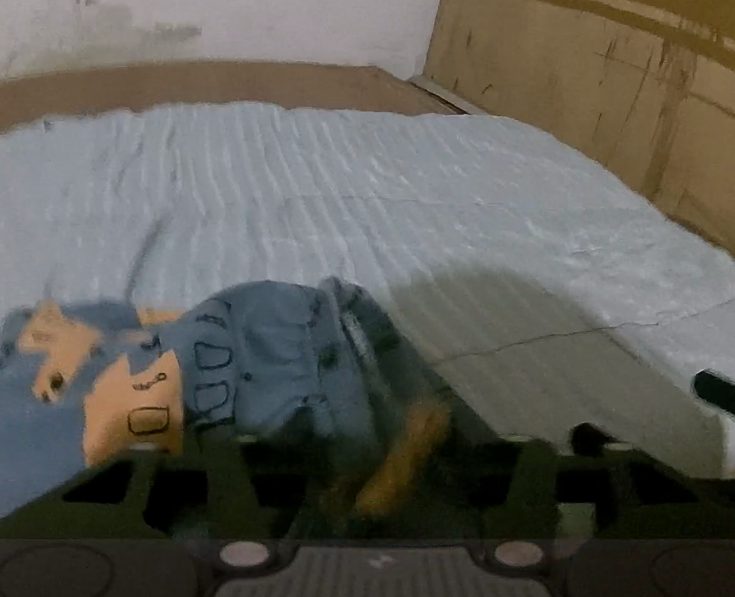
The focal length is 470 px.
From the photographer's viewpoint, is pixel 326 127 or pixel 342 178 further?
pixel 326 127

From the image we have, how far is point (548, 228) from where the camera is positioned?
46.4 cm

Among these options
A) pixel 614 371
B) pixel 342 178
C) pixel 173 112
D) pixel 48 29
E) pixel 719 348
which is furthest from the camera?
pixel 48 29

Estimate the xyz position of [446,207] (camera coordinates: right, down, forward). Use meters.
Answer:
(0.077, -0.088, 0.449)

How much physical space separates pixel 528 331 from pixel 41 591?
0.29 metres

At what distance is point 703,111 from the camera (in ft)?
2.00

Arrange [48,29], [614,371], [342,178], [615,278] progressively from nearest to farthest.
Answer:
[614,371]
[615,278]
[342,178]
[48,29]

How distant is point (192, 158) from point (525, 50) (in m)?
0.93

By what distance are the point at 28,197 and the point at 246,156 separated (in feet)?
0.74

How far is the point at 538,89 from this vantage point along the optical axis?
0.99m

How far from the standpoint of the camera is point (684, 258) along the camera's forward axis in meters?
0.45

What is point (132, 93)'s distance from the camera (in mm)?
834

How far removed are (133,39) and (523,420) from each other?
55.17 inches

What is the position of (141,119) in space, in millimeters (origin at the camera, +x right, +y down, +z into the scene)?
(-290, -230, 522)

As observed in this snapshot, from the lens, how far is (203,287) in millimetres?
286

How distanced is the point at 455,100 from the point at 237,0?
27.73 inches

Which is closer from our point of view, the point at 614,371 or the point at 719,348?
the point at 614,371

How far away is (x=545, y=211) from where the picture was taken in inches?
19.40

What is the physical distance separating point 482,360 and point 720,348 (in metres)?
0.25

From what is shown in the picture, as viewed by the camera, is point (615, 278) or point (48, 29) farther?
point (48, 29)

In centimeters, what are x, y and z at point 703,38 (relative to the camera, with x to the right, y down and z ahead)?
(58.5, -46.4, 57.1)

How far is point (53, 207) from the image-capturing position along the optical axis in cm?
34.0

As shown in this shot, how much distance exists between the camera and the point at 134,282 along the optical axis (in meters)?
0.28
